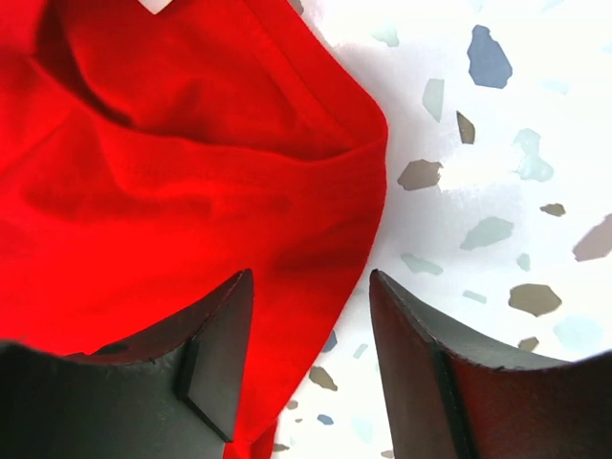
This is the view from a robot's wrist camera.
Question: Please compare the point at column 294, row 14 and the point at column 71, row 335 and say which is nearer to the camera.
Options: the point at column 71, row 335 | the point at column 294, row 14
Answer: the point at column 294, row 14

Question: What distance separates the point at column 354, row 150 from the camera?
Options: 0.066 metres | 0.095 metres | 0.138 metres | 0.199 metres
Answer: 0.138 metres

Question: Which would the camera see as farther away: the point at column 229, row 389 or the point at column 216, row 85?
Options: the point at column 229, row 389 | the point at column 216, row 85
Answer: the point at column 216, row 85

